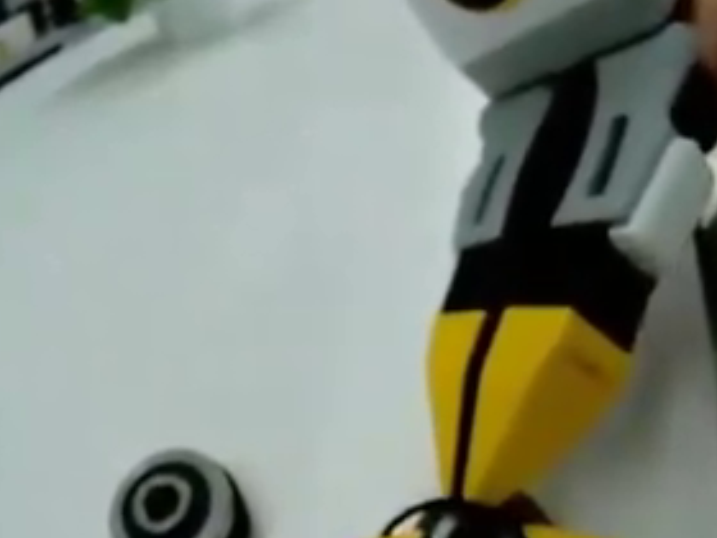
[request] Is it the case that the spot at pixel 270,1 is closer to the camera than the spot at pixel 513,464?
[1] Yes [2] No
[reply] [2]
[request] Is it the case that the spot at pixel 336,213 is closer to the camera than the spot at pixel 67,393?
[1] Yes [2] No
[reply] [2]
[request] Is it the case that the spot at pixel 349,75 is closer to the camera than the spot at pixel 85,277?
[1] Yes [2] No
[reply] [2]
[request] What's the distance to the spot at pixel 459,298 from the camera position?
[1] 7.4 cm [2] 14.4 cm [3] 27.8 cm
[reply] [2]
[request] Tell me the distance between the spot at pixel 513,464 and the spot at pixel 459,298.
[1] 4.9 cm [2] 2.3 cm
[reply] [1]
